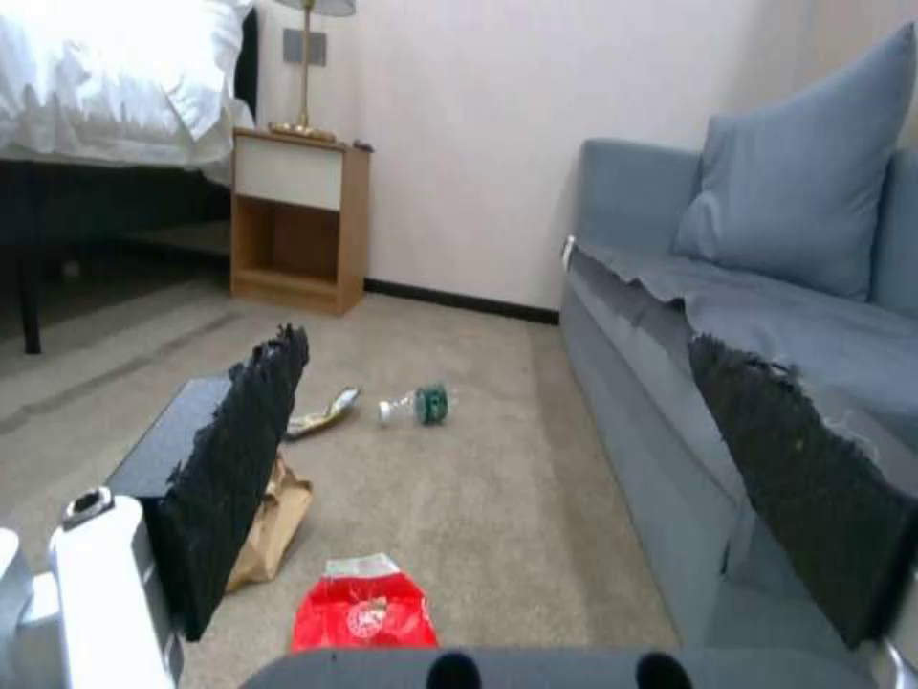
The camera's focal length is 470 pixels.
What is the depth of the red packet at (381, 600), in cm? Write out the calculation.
Physical size ≈ 14.2 cm
Endpoints: (300, 604), (425, 599)
Size in pixels = √((425 − 300)² + (604 − 599)²) = 125 px
Distance = focal length × physical size ÷ size in pixels = 470 × 14.2 ÷ 125 = 53.4 cm
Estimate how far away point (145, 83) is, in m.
1.22
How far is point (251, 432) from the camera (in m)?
0.08
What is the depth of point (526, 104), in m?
1.85
